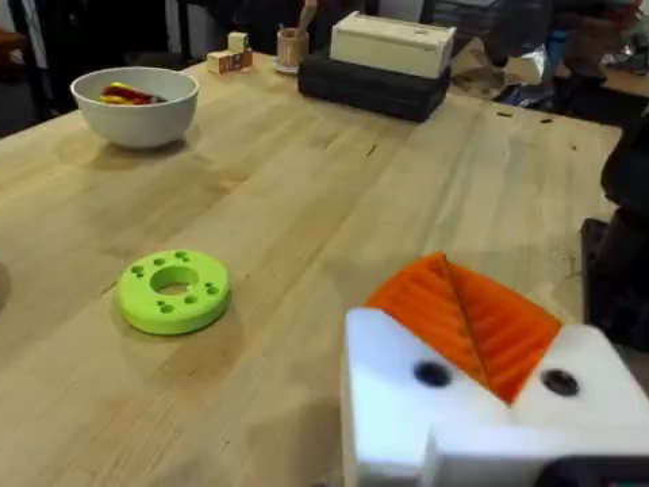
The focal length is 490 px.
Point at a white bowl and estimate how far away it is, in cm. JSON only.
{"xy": [135, 126], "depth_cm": 57.8}
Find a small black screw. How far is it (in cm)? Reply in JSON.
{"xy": [557, 379], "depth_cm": 11.6}
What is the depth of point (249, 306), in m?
0.411
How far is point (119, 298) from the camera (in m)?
0.381
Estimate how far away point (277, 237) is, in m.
0.499
